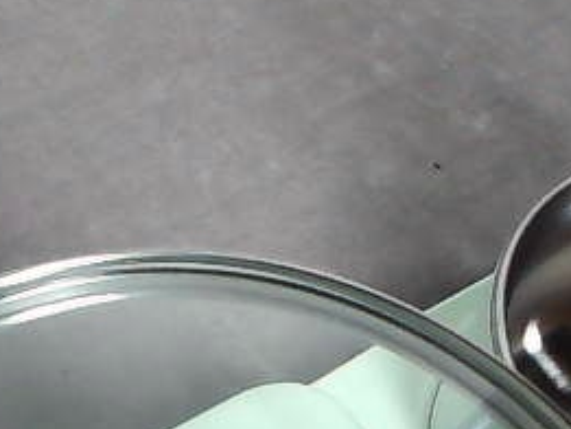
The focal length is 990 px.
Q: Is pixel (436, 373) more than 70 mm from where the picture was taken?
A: yes
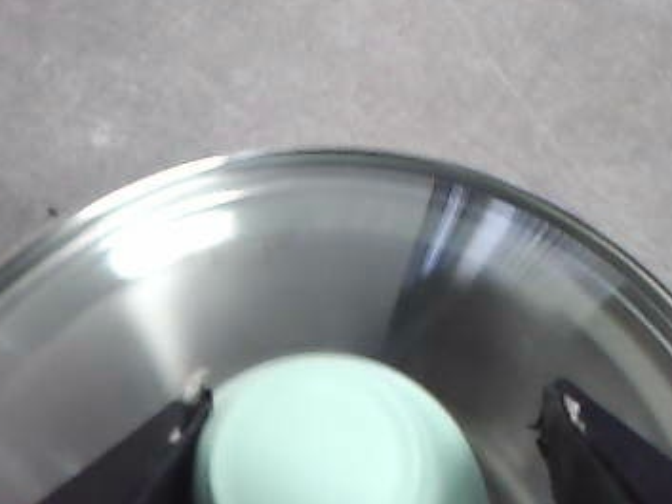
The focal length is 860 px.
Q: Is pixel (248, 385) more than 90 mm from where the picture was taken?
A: yes
